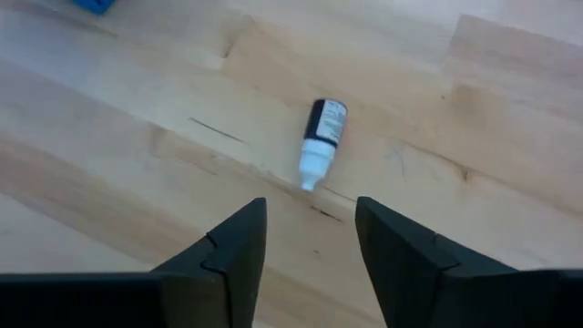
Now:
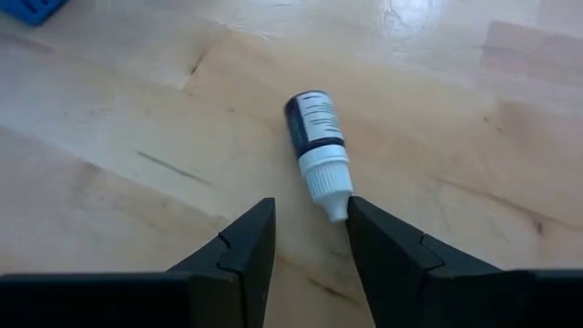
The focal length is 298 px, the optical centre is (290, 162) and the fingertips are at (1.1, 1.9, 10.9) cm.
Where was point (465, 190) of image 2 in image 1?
[420, 150]
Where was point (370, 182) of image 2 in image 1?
[353, 144]
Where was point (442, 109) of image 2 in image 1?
[412, 89]
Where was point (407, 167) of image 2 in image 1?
[381, 133]
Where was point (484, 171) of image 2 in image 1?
[435, 137]
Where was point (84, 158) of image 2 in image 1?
[152, 122]
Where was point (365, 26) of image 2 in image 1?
[358, 18]
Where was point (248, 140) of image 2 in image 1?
[270, 112]
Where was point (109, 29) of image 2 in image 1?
[158, 19]
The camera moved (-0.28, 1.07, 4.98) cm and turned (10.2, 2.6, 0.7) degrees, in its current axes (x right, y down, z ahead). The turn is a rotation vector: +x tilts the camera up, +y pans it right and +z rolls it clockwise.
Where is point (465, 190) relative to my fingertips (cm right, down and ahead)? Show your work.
In image 1: (420, 150)
Lens distortion: small
Corrected for the turn = (420, 150) rotated by (-10.2, -2.6, -0.7) degrees = (405, 202)
Parallax in x = 405 − 465 = -60 px
Pixels from centre = 405 − 290 = 115 px
Depth = (focal length × move right − pixels from centre × move ahead) ÷ parallax = (298 × (-0.28) − 115 × 4.98) ÷ (-60) = (-83.44 − 572.7) ÷ (-60) = -656.14 ÷ (-60) = 10.9 cm
Right of the camera = (x − centre x) × depth ÷ focal length = (465 − 290) × 10.9 ÷ 298 = 6.4 cm
Down from the camera = (y − centre y) × depth ÷ focal length = (190 − 162) × 10.9 ÷ 298 = 1.0 cm
From the fingertips = (right, down, depth) − fingertips = (6.4, 1.0, 10.9) − (1.1, 1.9, 10.9) = (5.3, -0.9, 0.0) cm
If I closed now, would that point be between the fingertips? no
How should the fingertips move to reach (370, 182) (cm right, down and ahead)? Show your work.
In image 1: (353, 144)
Lens distortion: small
Corrected for the turn = (353, 144) rotated by (-10.2, -2.6, -0.7) degrees = (339, 196)
Parallax in x = 339 − 370 = -31 px
Pixels from centre = 339 − 290 = 49 px
Depth = (focal length × move right − pixels from centre × move ahead) ÷ parallax = (298 × (-0.28) − 49 × 4.98) ÷ (-31) = (-83.44 − 244.02) ÷ (-31) = -327.46 ÷ (-31) = 10.6 cm
Right of the camera = (x − centre x) × depth ÷ focal length = (370 − 290) × 10.6 ÷ 298 = 2.8 cm
Down from the camera = (y − centre y) × depth ÷ focal length = (182 − 162) × 10.6 ÷ 298 = 0.7 cm
From the fingertips = (right, down, depth) − fingertips = (2.8, 0.7, 10.6) − (1.1, 1.9, 10.9) = (1.7, -1.2, -0.3) cm
If I closed now, would that point be between the fingertips? maybe
